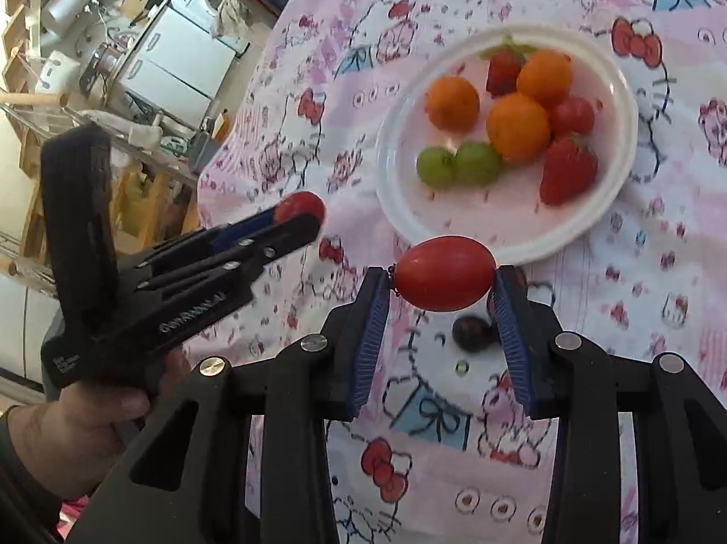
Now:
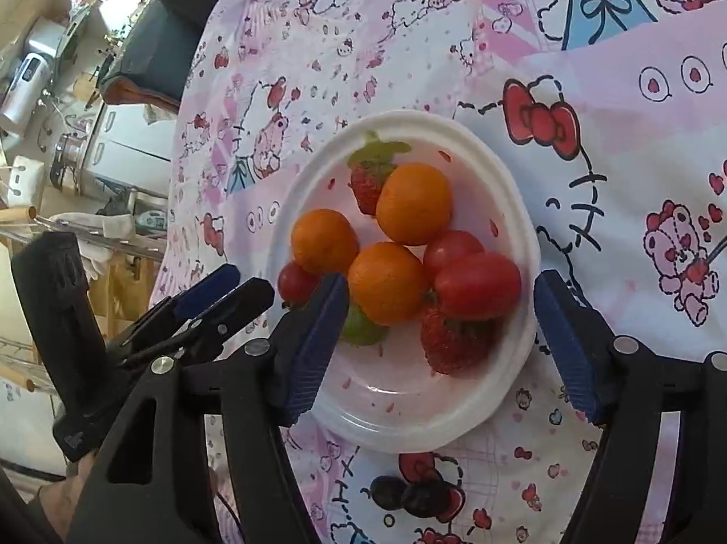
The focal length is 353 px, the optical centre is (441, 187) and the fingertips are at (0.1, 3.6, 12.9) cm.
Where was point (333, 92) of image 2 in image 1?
[466, 10]
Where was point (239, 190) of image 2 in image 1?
[352, 72]
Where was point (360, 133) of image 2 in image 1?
[499, 34]
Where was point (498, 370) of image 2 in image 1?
[603, 190]
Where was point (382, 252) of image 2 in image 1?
[524, 100]
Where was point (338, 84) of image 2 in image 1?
[471, 6]
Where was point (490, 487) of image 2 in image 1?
[580, 312]
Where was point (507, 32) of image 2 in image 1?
out of view
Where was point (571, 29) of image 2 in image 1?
[658, 1]
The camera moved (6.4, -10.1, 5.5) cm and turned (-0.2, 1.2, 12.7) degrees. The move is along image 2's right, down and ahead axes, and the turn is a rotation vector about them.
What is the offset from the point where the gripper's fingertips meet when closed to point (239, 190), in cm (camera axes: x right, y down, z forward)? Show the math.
In image 1: (352, 72)
Lens distortion: too large to triangulate
Estimated depth ≈ 29.4 cm
Right of the camera ≈ -19.0 cm
Down from the camera ≈ 0.3 cm
Offset = (right, down, depth) − fingertips = (-19.0, 0.3, 29.4) − (0.1, 3.6, 12.9) = (-19.1, -3.3, 16.5) cm
Between the fingers? no
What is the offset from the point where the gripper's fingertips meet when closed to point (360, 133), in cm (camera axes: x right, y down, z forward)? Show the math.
In image 1: (499, 34)
Lens distortion: too large to triangulate
Estimated depth ≈ 22.1 cm
Right of the camera = (x − centre x) × depth ÷ focal length = (360 − 441) × 22.1 ÷ 353 = -5.1 cm
Down from the camera = (y − centre y) × depth ÷ focal length = (133 − 187) × 22.1 ÷ 353 = -3.4 cm
Offset = (right, down, depth) − fingertips = (-5.1, -3.4, 22.1) − (0.1, 3.6, 12.9) = (-5.2, -7.0, 9.2) cm
Between the fingers? no
